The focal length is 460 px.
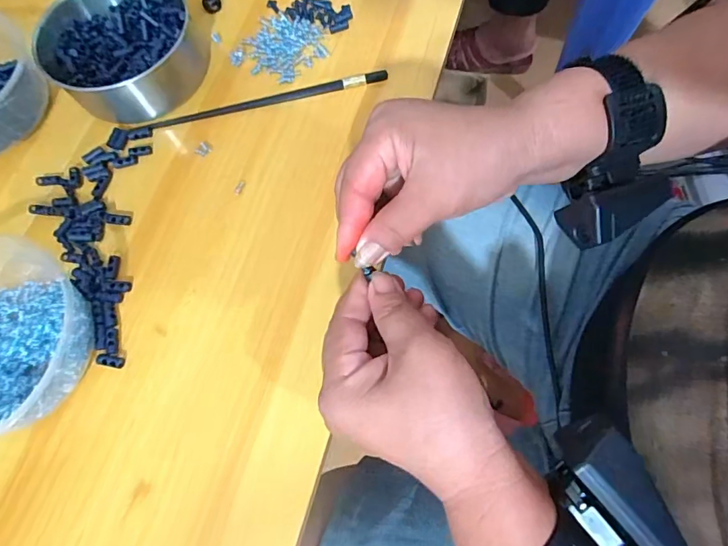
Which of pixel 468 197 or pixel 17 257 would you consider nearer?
pixel 468 197

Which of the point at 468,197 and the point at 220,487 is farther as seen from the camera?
the point at 220,487

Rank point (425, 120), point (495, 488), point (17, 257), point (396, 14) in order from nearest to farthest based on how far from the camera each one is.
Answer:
point (495, 488) < point (425, 120) < point (17, 257) < point (396, 14)

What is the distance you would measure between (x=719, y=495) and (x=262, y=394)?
262mm

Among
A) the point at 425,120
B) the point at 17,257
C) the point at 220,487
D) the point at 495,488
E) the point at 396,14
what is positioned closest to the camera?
the point at 495,488

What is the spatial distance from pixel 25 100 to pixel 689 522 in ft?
1.82

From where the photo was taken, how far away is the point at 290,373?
0.33m

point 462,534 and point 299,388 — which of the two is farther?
point 299,388

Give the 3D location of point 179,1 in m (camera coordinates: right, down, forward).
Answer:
(-0.163, -0.241, 0.402)

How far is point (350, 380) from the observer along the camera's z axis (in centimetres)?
21.6

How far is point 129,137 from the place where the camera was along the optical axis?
1.306ft

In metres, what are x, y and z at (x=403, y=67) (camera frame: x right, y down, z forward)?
(0.037, -0.187, 0.405)

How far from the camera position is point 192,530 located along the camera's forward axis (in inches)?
12.03

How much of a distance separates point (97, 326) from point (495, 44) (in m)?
0.93

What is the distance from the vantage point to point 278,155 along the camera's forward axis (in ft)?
1.28

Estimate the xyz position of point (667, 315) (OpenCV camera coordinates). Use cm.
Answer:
(16.0, 2.2, 23.3)

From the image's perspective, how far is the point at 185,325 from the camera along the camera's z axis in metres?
0.34

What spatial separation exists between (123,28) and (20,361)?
29.7 cm

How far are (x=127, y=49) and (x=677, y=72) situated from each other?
0.43m

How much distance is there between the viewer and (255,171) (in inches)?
15.20

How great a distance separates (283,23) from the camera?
1.399 feet

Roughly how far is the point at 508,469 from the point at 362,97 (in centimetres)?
31.8

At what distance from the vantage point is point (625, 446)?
0.662ft
